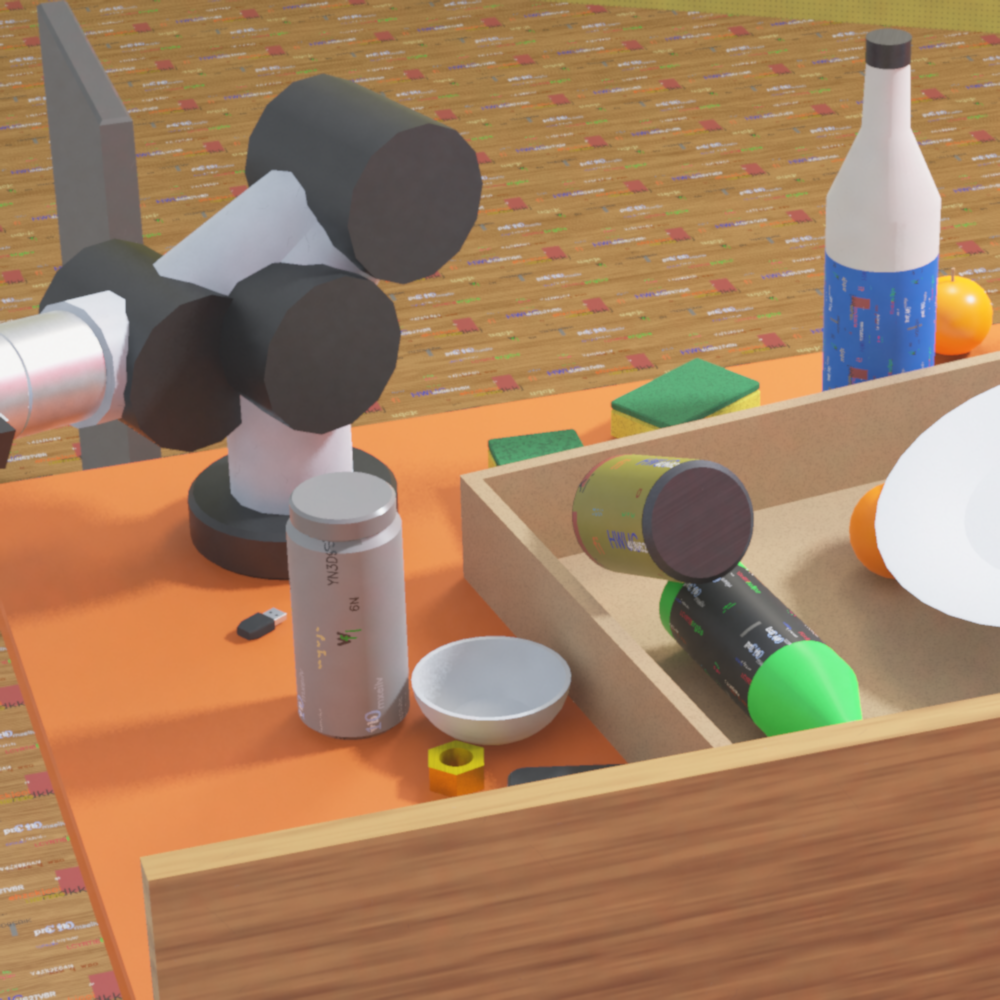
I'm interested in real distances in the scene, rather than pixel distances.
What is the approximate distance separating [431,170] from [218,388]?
0.641 ft

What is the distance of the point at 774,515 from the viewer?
2177mm

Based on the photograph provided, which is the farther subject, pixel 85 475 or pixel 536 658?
pixel 85 475

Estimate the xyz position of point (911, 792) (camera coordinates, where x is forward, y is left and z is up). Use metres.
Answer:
(1.608, -0.203, -0.145)

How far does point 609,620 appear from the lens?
192.1cm

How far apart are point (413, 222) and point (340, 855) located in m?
0.644

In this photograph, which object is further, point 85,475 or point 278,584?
point 85,475

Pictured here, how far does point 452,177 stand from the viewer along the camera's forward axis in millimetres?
2075

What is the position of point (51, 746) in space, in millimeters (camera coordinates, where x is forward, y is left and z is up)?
(1955, 269, -148)

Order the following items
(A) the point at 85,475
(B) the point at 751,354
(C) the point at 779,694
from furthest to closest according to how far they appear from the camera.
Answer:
(B) the point at 751,354
(A) the point at 85,475
(C) the point at 779,694

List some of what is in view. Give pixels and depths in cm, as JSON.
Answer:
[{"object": "sponge", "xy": [683, 398], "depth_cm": 227.4}, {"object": "bottle", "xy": [881, 235], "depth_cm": 214.8}]

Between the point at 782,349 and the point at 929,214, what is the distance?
195.8 centimetres

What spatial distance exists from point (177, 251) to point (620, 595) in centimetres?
36.0

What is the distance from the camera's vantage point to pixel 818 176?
4594mm

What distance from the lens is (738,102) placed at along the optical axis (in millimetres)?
4848

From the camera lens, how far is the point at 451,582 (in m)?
2.116

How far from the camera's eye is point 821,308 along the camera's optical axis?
421.3 centimetres

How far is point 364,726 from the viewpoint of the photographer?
6.372ft
